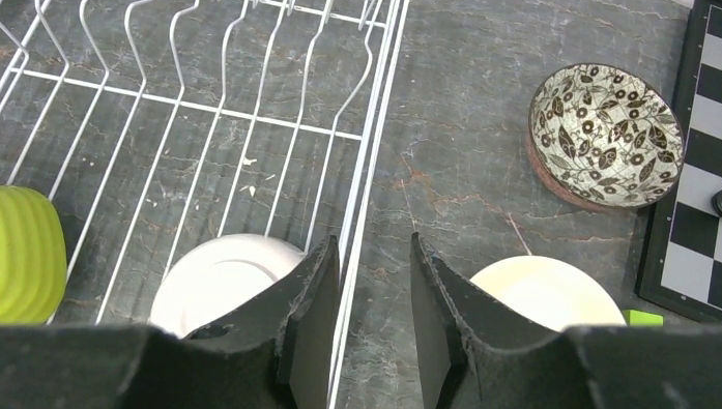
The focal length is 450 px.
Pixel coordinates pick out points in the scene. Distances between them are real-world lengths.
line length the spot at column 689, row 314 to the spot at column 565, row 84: 7.5 inches
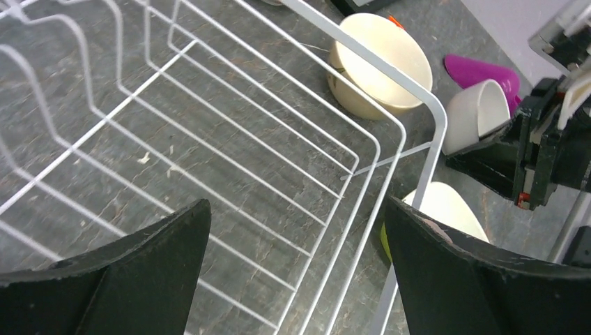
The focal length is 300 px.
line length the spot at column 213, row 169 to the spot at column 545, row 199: 11.1 inches
